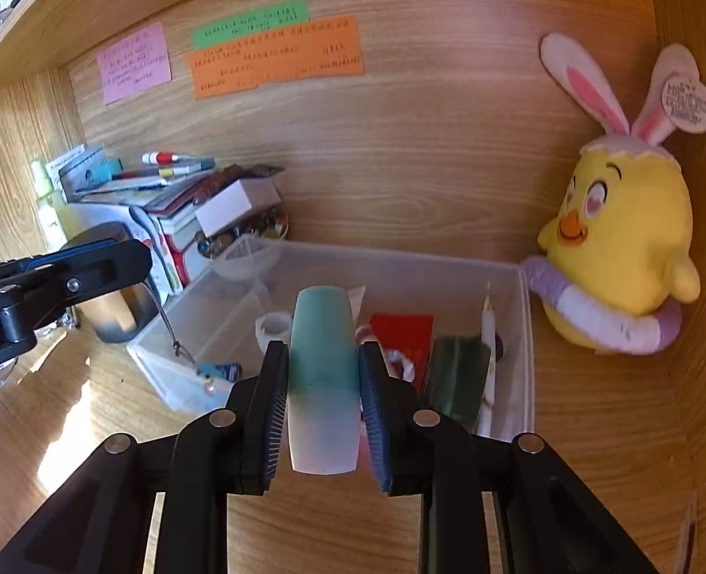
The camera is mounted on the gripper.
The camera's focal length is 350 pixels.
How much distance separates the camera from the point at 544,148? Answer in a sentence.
Relative to the camera, the point at 544,148 sits at a depth of 29.2 cm.
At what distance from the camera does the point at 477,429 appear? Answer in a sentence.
The distance from the camera to the point at 477,429 is 20.3 cm.
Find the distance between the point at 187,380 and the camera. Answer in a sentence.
Measured from the camera, the point at 187,380 is 19.5 cm away.
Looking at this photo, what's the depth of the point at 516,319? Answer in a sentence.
Measured from the camera, the point at 516,319 is 23.6 cm away.
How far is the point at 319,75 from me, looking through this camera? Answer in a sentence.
From the lens, the point at 319,75 is about 30.7 cm away.
